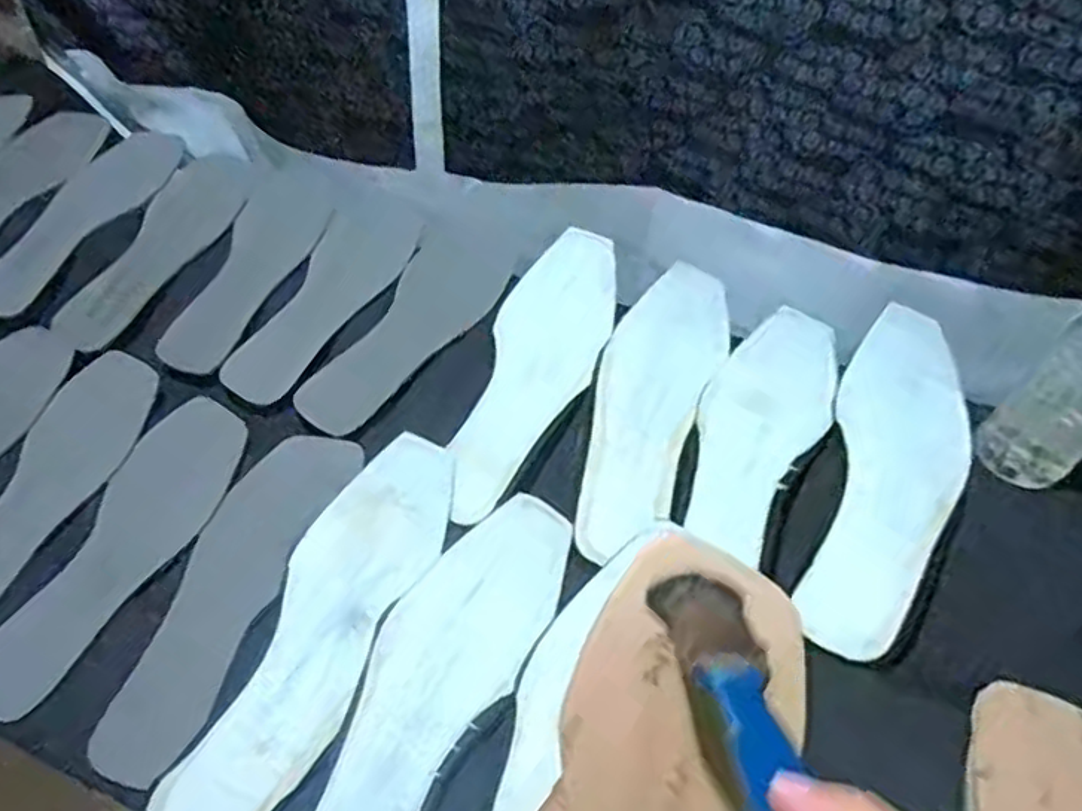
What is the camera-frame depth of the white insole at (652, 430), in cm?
60.7
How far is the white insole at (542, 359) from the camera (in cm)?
62.1
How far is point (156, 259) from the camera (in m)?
0.730
